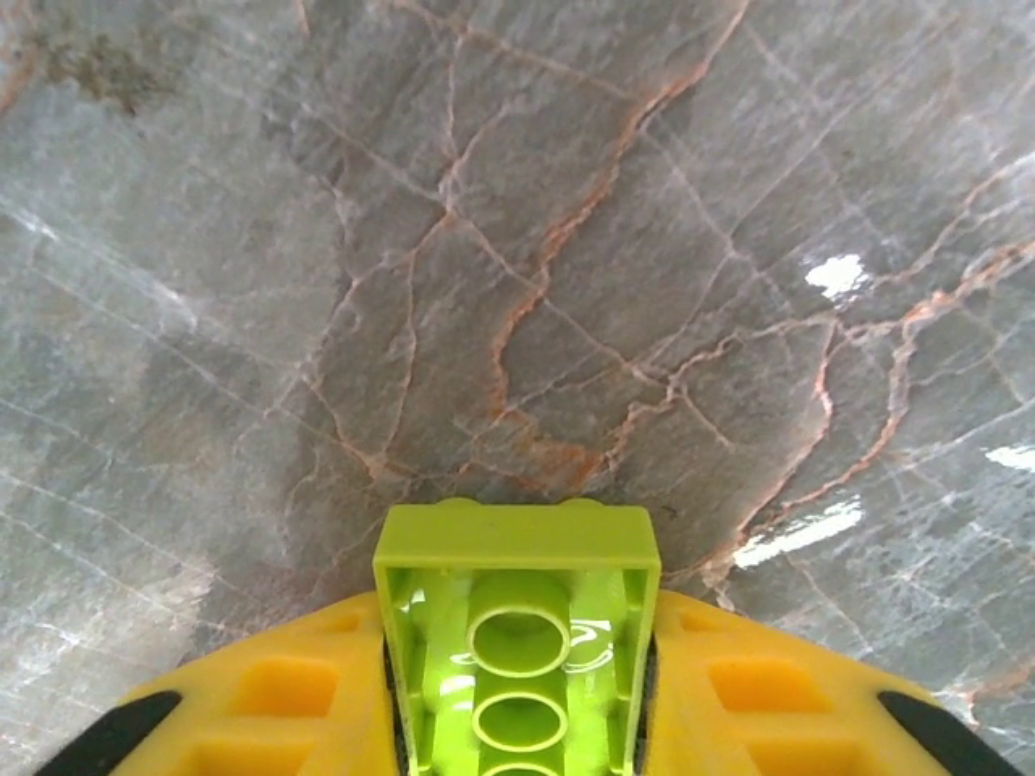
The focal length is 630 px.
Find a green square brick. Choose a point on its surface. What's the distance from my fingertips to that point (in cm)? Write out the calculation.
Where the fingertips would meet: pixel (526, 620), depth ≈ 9.3 cm
Green square brick: pixel (519, 607), depth ≈ 7.4 cm
Ahead = object depth − fingertip depth = 7.4 − 9.3 = -1.9 cm
Right of the fingertips ≈ -0.1 cm
Down from the fingertips ≈ -0.9 cm
Total distance = √(ahead² + right² + down²) = √((-1.9)² + (-0.1)² + (-0.9)²) = 2.1 cm
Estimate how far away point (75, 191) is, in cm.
6.5
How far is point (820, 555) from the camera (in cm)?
8.6
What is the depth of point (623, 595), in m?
0.079
